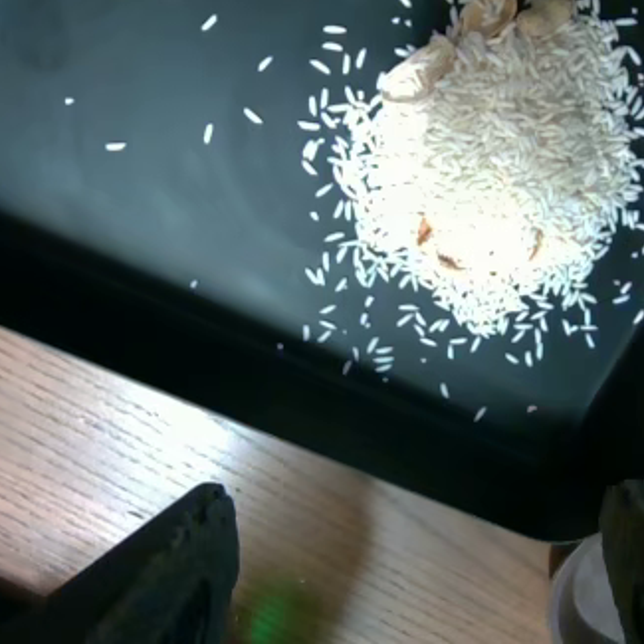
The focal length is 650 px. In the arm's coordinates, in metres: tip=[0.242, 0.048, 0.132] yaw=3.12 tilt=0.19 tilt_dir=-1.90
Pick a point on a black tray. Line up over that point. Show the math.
Black tray: pixel (56, 234)
Where the gripper would land: (389, 276)
Gap right in the picture ≈ -0.115 m
Gap up in the picture ≈ 0.015 m
Picture right, in the arm's axes = (cos(yaw), sin(yaw)) = (cos(3.12), sin(3.12)) = (-1.000, 0.022)
Picture up, in the arm's axes = (-sin(yaw), cos(yaw)) = (-0.022, -1.000)
Move = gap right × picture right + gap up × picture up = -0.115 × (-1.000, 0.022) + 0.015 × (-0.022, -1.000) = (0.115, -0.018) m
New position = tip + move = (0.242, 0.048) + (0.115, -0.018) = (0.357, 0.030) m
Length of the move = √(0.115² + (-0.018)²) = 0.116 m
Lined up to begin with (within 0.02 m)? 0.116 ≥ 0.02, so no
